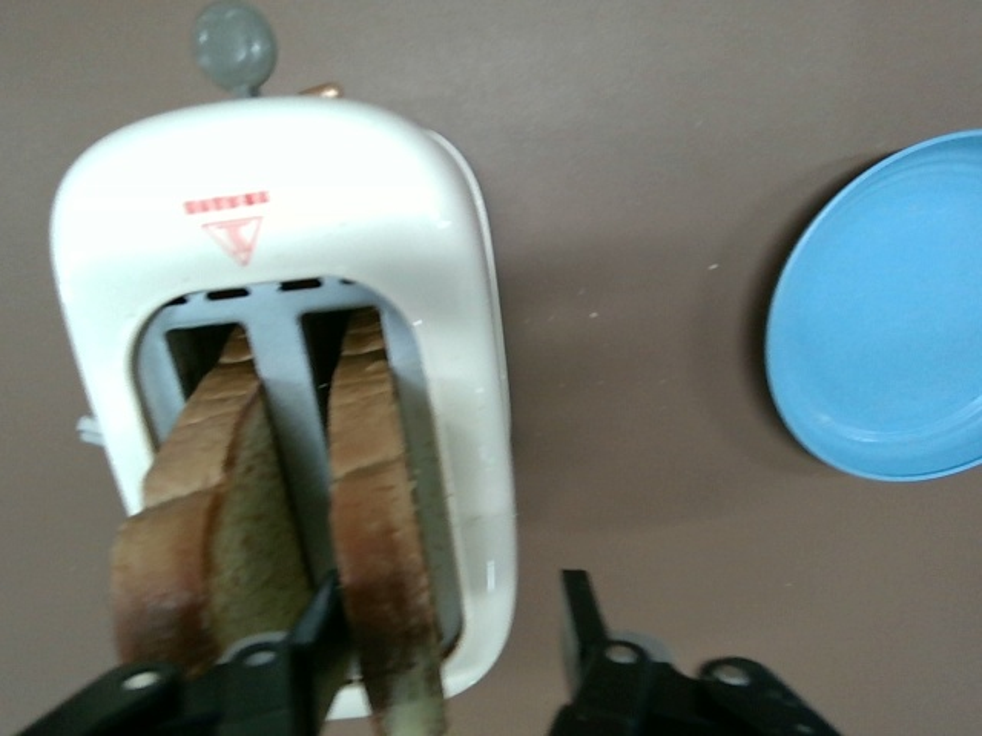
Are your fingers closer to the blue plate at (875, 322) or the bread slice at (379, 555)?
The nearer one: the bread slice.

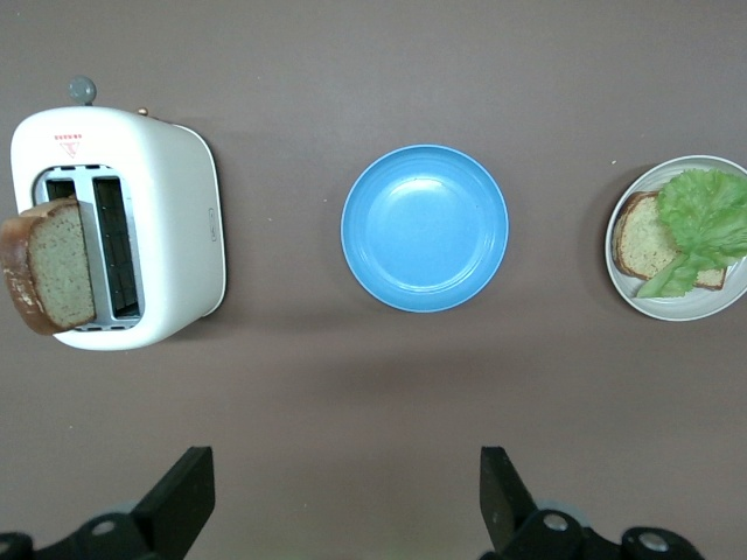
Are your fingers closer to the toaster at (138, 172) or the blue plate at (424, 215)?
The nearer one: the toaster.

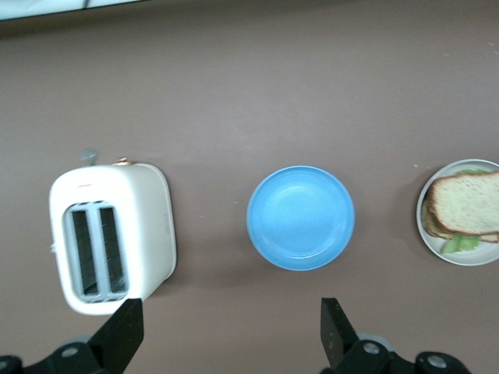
Are your fingers closer to the white toaster or the blue plate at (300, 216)?
The nearer one: the white toaster.

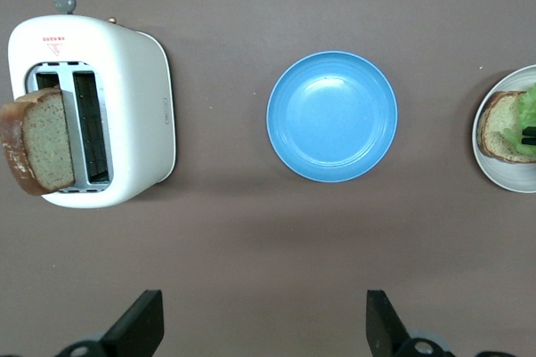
Are your fingers closer to the toaster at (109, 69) or the blue plate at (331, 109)?
The nearer one: the toaster.

